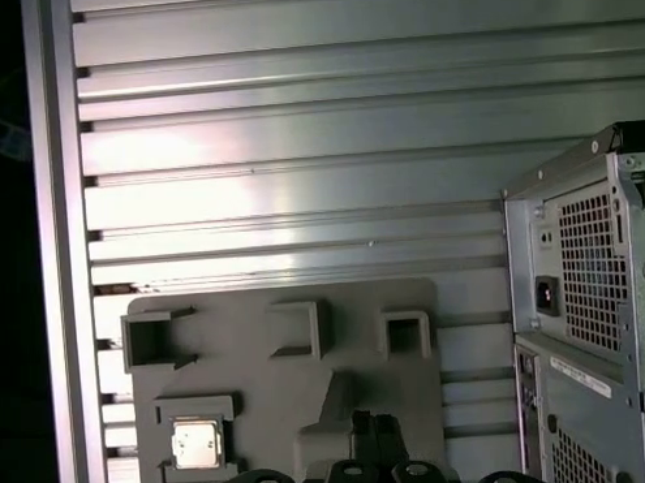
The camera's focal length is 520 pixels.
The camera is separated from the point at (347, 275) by 36.7 cm.
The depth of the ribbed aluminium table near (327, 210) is 37.0 cm.
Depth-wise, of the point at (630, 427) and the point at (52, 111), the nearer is the point at (630, 427).
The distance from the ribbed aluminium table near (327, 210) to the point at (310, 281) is 5.2 cm.
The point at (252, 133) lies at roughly 37.7 cm from the camera.
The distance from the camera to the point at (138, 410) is 37.0 cm.
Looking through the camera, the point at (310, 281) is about 36.9 cm away.
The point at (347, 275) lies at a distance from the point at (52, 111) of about 24.8 cm.
